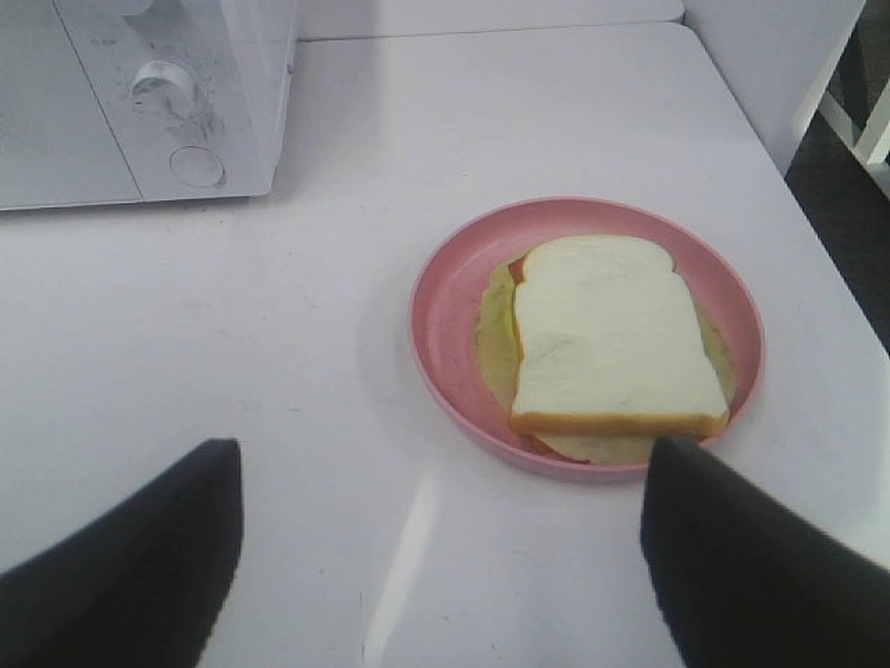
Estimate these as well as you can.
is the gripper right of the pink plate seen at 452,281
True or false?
False

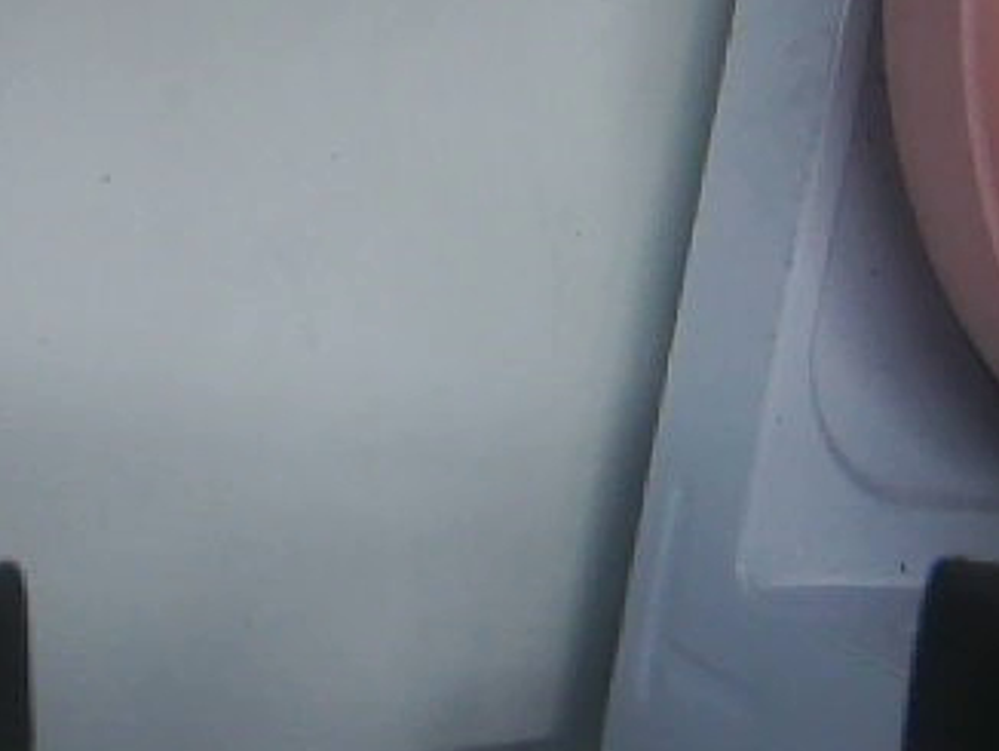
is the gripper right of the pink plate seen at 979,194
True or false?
False

